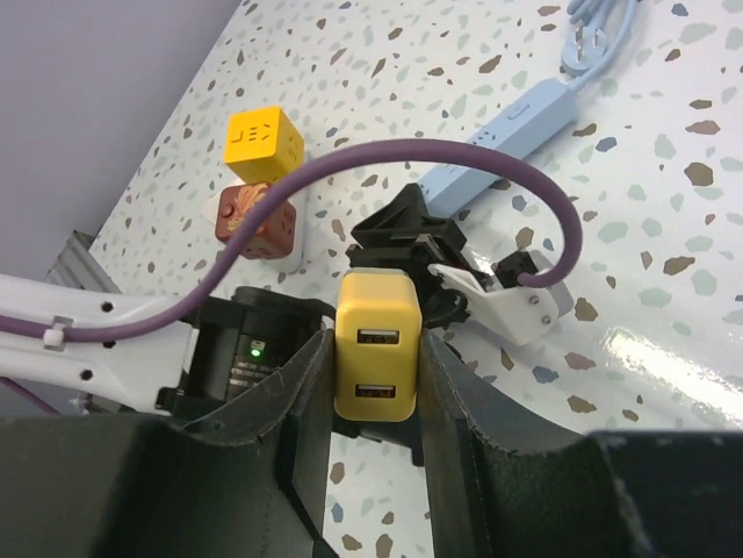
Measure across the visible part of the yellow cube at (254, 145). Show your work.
True size ≈ 8.3 cm
Edge pixels: (224, 145), (304, 145)
Apparent size = 304 - 224 = 80 px
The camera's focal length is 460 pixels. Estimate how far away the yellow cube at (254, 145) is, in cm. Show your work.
Depth = focal length × true size / apparent size = 460 × 8.3 / 80 = 47.7 cm
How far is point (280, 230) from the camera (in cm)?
43.6
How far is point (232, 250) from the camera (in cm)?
19.6
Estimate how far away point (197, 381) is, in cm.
23.9
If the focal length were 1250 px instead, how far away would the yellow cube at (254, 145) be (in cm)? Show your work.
Depth = focal length × true size / apparent size = 1250 × 8.3 / 80 = 129.7 cm
